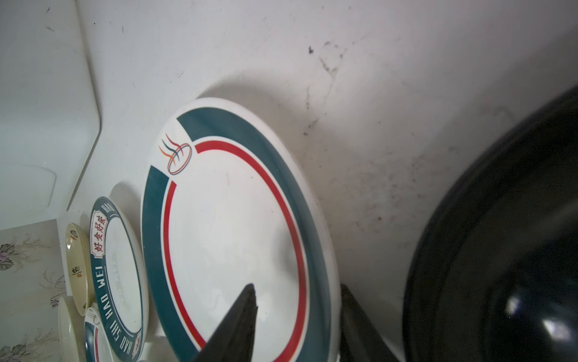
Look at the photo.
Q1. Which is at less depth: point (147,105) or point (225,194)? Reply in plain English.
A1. Point (225,194) is the nearer one.

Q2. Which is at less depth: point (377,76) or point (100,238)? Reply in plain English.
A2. Point (377,76) is the nearer one.

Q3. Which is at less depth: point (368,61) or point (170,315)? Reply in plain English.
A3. Point (368,61) is the nearer one.

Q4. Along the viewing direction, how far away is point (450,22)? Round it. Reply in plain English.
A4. Depth: 7 centimetres.

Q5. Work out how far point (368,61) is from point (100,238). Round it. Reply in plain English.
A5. Roughly 37 centimetres.

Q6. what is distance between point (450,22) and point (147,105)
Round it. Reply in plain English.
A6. Roughly 23 centimetres.

